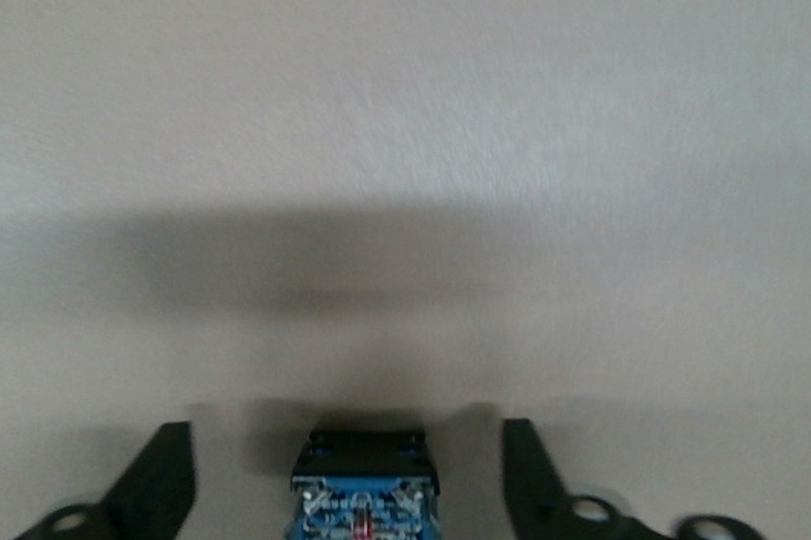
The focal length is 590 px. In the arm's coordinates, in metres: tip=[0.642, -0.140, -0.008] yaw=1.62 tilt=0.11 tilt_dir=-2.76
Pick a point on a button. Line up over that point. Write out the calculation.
Button: at (360, 504)
Spot straight below the gripper: (347, 436)
Gap right in the image ≈ 0.006 m
Gap up in the image ≈ -0.007 m
Image right, in the arm's axes = (cos(yaw), sin(yaw)) = (cos(1.62), sin(1.62)) = (-0.049, 0.999)
Image up, in the arm's axes = (-sin(yaw), cos(yaw)) = (-0.999, -0.049)
Move = gap right × image right + gap up × image up = 0.006 × (-0.049, 0.999) + (-0.007) × (-0.999, -0.049) = (0.007, 0.006) m
Goal = tip + move = (0.642, -0.140) + (0.007, 0.006) = (0.649, -0.134) m
Length of the move = √(0.007² + 0.006²) = 0.009 m
Lined up before the move (within 0.02 m)? 0.009 < 0.02, so yes
